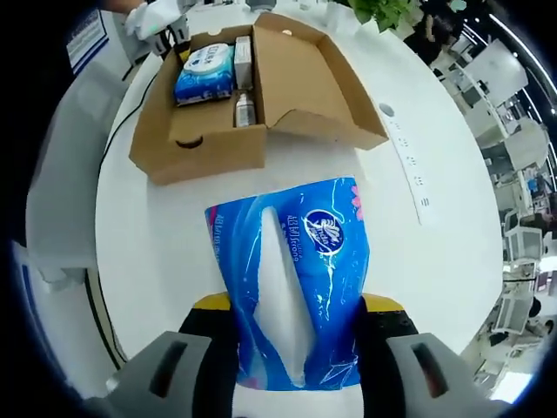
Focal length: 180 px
Input: how about the box located at 204,150, is it farther than 0.3 m from the camera
Output: no
Input: Camera distance of the spot at 194,262? Measure in m. Tell me briefly.
Output: The spot at 194,262 sits about 0.199 m away.
Input: I want the one farther from the camera, the white power strip located at 406,162 or the blue soft tissue pack located at 291,270. Tell me briefly.
Output: I'd go with the white power strip.
Input: what depth is the spot at 165,81 at
Measure in m. Tell me briefly.
Output: I'd estimate 0.180 m.
Input: Tell me the distance between the white power strip located at 406,162 and the blue soft tissue pack located at 291,270. Measure in m. Tell me briefly.
Output: Around 0.325 m, point to point.
Input: please estimate depth for the spot at 246,117
Measure in m. Tell me briefly.
Output: It's roughly 0.215 m from the lens.
